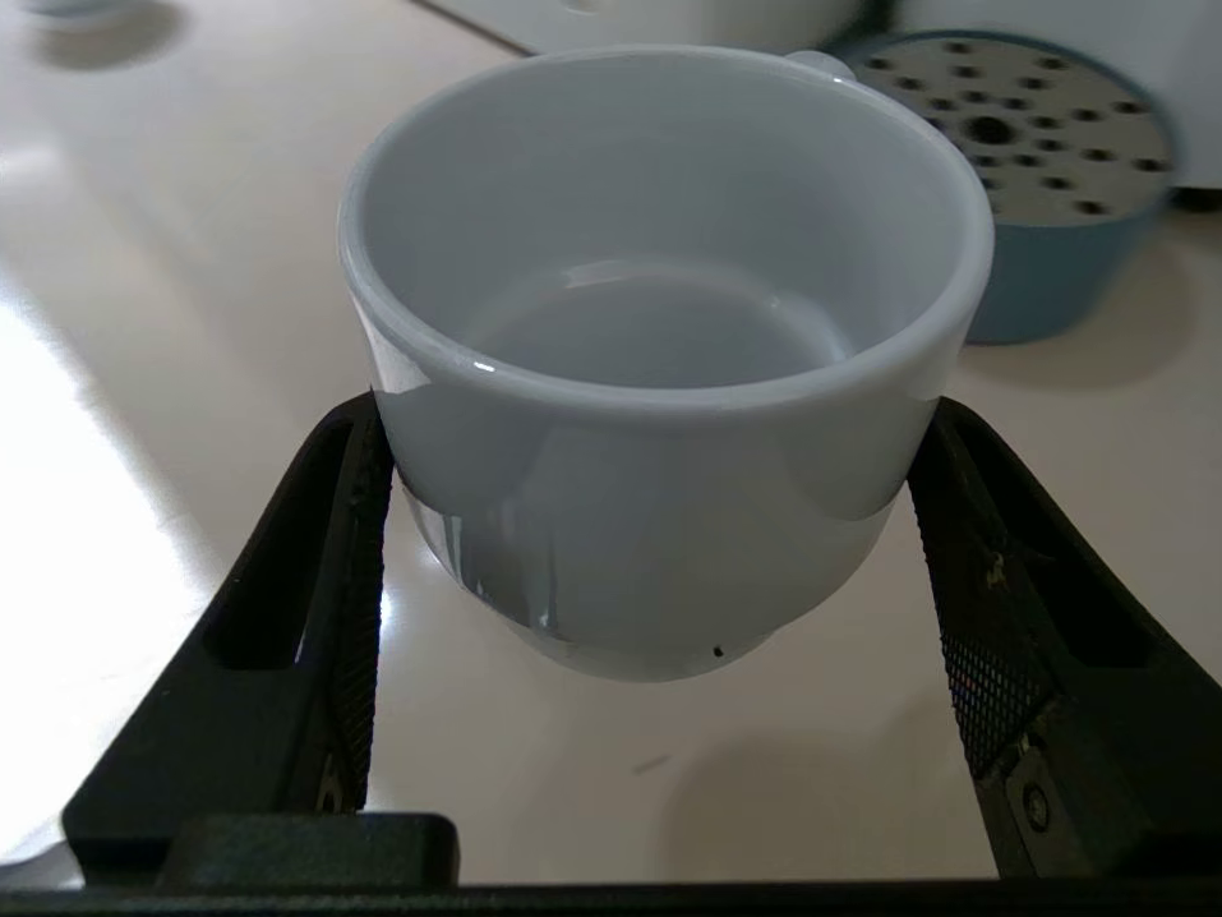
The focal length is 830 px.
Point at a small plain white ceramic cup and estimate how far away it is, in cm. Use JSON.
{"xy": [665, 231], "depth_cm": 13.5}
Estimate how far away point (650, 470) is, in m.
0.082
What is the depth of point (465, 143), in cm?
11.6
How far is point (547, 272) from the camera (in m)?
0.135
